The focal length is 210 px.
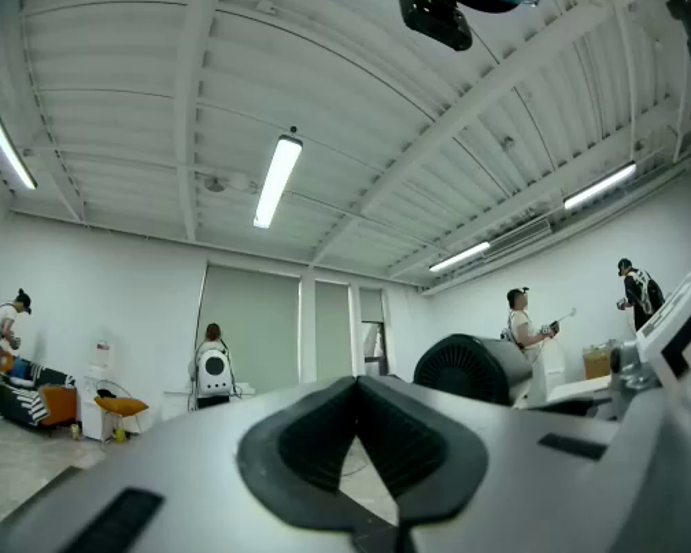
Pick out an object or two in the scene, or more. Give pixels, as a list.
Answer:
- hair dryer [470, 368]

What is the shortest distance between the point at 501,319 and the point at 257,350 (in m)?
4.255

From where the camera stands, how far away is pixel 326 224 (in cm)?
275.2

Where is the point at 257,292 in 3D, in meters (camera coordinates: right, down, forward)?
(-1.366, 0.254, 3.067)

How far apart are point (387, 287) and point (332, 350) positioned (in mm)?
1771

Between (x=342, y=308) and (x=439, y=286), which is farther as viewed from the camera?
(x=439, y=286)

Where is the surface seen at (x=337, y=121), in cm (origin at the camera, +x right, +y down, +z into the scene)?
(-6.8, -123.5, 142.3)

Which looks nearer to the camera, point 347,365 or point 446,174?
point 446,174

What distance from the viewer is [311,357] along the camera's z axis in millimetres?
3057

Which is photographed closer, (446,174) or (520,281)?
(446,174)

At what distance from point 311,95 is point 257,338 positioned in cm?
293.0

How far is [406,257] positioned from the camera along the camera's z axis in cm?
374.3

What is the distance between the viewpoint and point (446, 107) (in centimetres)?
126.7

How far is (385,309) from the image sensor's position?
13.504 feet

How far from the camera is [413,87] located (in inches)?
44.92

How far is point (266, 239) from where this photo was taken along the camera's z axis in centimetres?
300.5

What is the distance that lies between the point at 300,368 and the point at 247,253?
6.235 feet

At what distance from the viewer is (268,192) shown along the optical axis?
1701 mm
